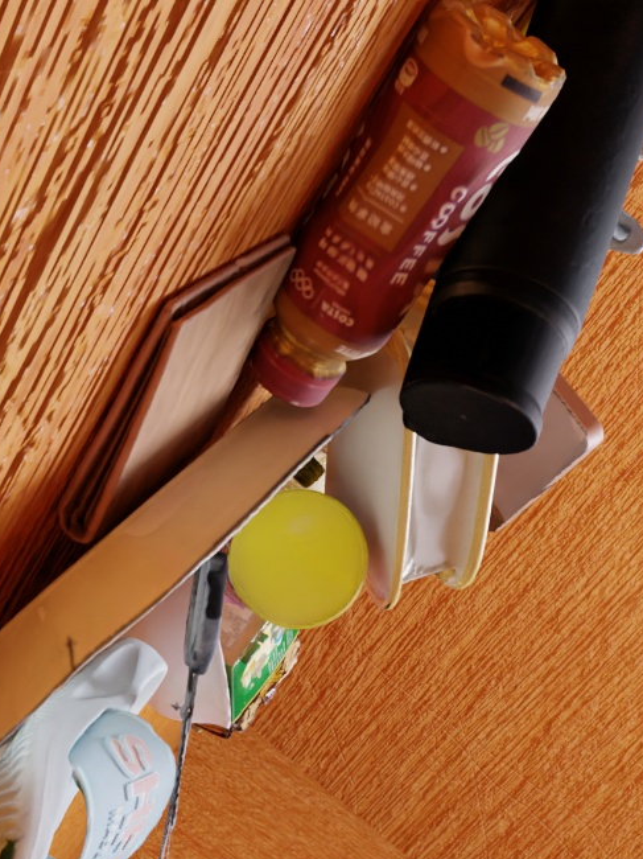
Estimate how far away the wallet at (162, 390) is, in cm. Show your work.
Edges: (257, 245), (105, 534)
Actual size ≈ 13.0 cm
Size in the image = √((257 − 105)² + (534 − 245)²) = 327 px
Focal length ≈ 1210 px
Depth = focal length × actual size / size in the image = 1210 × 13.0 / 327 = 48.1 cm
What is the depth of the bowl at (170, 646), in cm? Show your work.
Edges: (176, 587), (226, 727)
Actual size ≈ 9.4 cm
Size in the image = √((226 − 176)² + (727 − 587)²) = 149 px
Depth = focal length × actual size / size in the image = 1210 × 9.4 / 149 = 76.3 cm
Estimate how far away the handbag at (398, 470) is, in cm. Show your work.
Edges: (429, 285), (382, 606)
Actual size ≈ 17.8 cm
Size in the image = √((429 − 382)² + (606 − 285)²) = 324 px
Depth = focal length × actual size / size in the image = 1210 × 17.8 / 324 = 66.5 cm
